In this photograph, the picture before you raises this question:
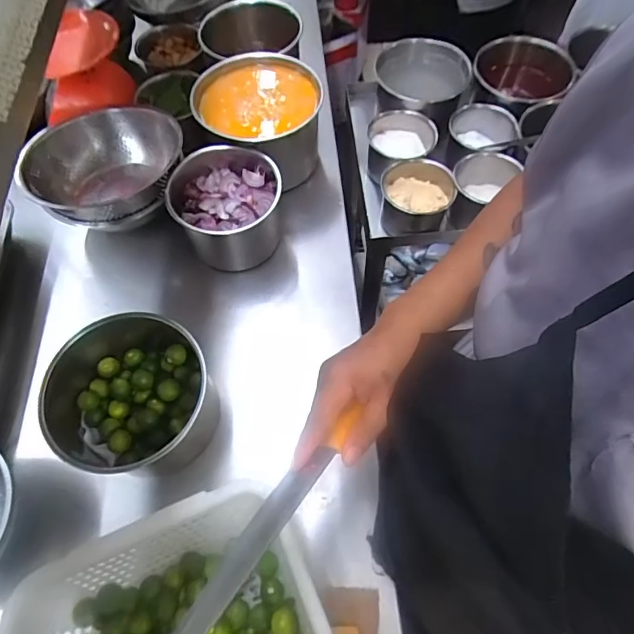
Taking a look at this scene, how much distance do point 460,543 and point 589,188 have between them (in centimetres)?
21.8

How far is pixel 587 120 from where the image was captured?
25.8 cm

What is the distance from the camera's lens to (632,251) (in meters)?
0.23

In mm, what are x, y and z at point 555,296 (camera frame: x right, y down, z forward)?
(137, -12, 264)

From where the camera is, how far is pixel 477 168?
0.80 metres

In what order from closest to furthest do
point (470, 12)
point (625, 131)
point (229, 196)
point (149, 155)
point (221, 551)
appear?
point (625, 131) < point (221, 551) < point (229, 196) < point (149, 155) < point (470, 12)

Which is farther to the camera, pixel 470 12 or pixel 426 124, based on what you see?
pixel 470 12

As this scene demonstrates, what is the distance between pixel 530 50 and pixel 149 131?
0.71 m

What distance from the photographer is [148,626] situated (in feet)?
1.52

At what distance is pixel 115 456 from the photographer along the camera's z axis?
21.16 inches

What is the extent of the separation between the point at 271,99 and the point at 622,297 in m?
0.62

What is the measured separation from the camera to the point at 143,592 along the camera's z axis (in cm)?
47.5

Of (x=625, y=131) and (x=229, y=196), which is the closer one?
(x=625, y=131)

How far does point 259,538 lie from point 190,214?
1.534 ft

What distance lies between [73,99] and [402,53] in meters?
0.62

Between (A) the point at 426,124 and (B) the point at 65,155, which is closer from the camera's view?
(B) the point at 65,155

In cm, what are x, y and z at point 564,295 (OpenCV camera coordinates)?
(14.0, -1.2, 25.9)

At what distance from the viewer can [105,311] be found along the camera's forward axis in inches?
26.36

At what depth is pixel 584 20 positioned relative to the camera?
4.421 feet

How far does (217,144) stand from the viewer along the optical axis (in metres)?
0.65

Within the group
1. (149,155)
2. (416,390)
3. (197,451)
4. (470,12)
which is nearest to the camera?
(416,390)

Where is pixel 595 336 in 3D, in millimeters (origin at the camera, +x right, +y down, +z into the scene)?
(150, 11, 247)

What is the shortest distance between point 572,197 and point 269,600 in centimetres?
45.6
